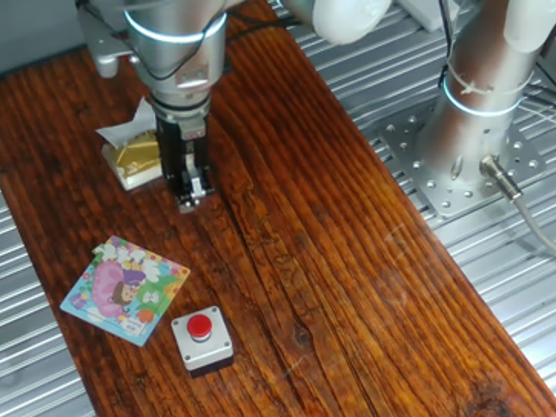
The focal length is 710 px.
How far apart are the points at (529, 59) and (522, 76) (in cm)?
3.3
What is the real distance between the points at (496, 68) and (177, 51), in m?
0.504
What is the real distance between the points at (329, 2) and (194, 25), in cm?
13.5
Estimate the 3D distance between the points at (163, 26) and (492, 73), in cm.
52.6
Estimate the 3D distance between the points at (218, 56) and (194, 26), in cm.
6.2
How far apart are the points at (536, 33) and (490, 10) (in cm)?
7.2
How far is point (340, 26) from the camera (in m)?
0.659
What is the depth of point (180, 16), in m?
0.666
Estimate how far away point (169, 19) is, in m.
0.667
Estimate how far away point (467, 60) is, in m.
1.020
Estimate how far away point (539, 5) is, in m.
0.893
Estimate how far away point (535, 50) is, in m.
0.989
